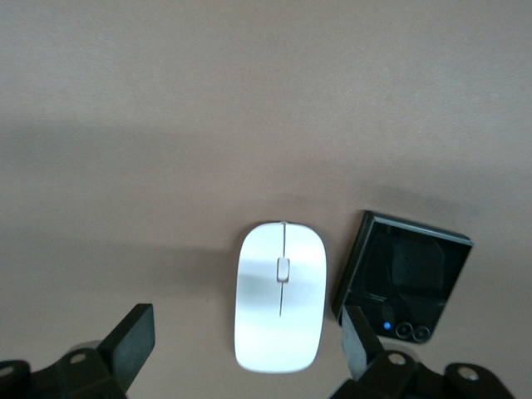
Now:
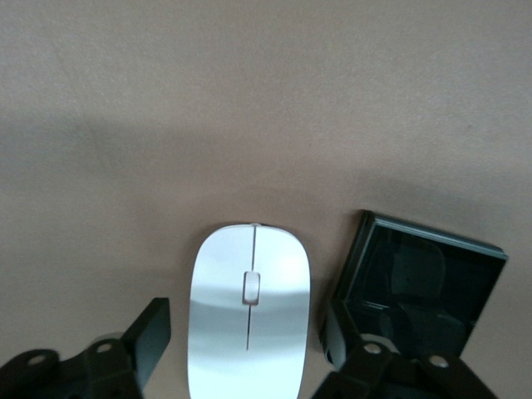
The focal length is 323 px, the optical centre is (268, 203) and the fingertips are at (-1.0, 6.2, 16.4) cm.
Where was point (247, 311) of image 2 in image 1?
[280, 287]
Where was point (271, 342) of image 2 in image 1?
[298, 310]
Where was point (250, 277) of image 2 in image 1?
[282, 262]
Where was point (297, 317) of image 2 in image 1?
[317, 291]
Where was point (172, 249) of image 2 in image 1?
[221, 242]
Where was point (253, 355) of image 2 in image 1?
[284, 320]
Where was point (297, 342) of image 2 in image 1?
[316, 311]
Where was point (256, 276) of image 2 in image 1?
[286, 261]
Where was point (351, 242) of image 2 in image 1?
[355, 234]
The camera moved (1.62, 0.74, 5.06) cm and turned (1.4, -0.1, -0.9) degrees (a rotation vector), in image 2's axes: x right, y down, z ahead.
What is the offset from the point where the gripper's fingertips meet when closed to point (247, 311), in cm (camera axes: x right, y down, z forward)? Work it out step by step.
In image 1: (280, 287)
Lens distortion: small
With the camera's turn undone = (280, 287) rotated by (-1.4, 0.1, 0.9) degrees = (279, 296)
Shift in x = 279 − 247 = 32 px
Pixels from centre = 279 − 268 = 11 px
Depth = (focal length × move right − pixels from centre × move ahead) / shift = (323 × 1.62 − 11 × 5.06) / 32 = (523.26 − 55.66) / 32 = 467.6 / 32 = 14.6 cm
Right of the camera = (x − centre x) × depth / focal length = (247 − 268) × 14.6 / 323 = -0.9 cm
Down from the camera = (y − centre y) × depth / focal length = (311 − 203) × 14.6 / 323 = 4.9 cm
From the fingertips = (right, down, depth) − fingertips = (-0.9, 4.9, 14.6) − (-1.0, 6.2, 16.4) = (0.1, -1.3, -1.8) cm
Would the fingertips close on that exact spot? maybe
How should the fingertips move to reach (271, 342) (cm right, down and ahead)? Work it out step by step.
In image 1: (298, 310)
Lens distortion: small
With the camera's turn undone = (298, 310) rotated by (-1.4, 0.1, 0.9) degrees = (297, 319)
Shift in x = 297 − 271 = 26 px
Pixels from centre = 297 − 268 = 29 px
Depth = (focal length × move right − pixels from centre × move ahead) / shift = (323 × 1.62 − 29 × 5.06) / 26 = (523.26 − 146.74) / 26 = 376.52 / 26 = 14.5 cm
Right of the camera = (x − centre x) × depth / focal length = (271 − 268) × 14.5 / 323 = 0.1 cm
Down from the camera = (y − centre y) × depth / focal length = (342 − 203) × 14.5 / 323 = 6.2 cm
From the fingertips = (right, down, depth) − fingertips = (0.1, 6.2, 14.5) − (-1.0, 6.2, 16.4) = (1.1, 0.0, -1.9) cm
Would the fingertips close on that exact spot? yes
